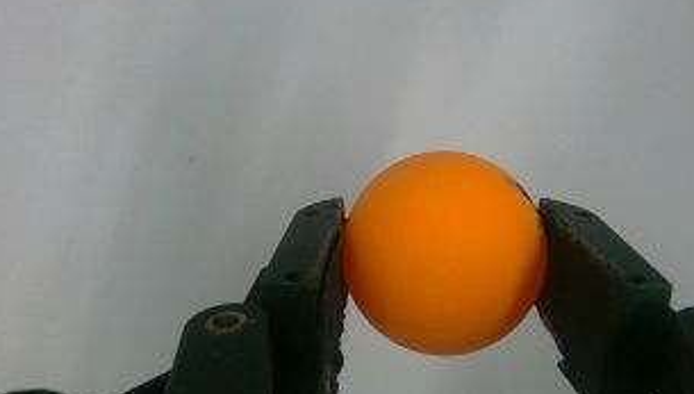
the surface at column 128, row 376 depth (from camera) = 9 inches.
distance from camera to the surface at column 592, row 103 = 9 inches.
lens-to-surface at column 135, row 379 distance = 9 inches.
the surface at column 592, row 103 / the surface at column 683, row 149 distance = 2 inches.
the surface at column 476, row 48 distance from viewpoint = 9 inches.
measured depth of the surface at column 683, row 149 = 8 inches.
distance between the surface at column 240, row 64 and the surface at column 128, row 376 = 6 inches.
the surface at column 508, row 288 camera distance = 3 inches.
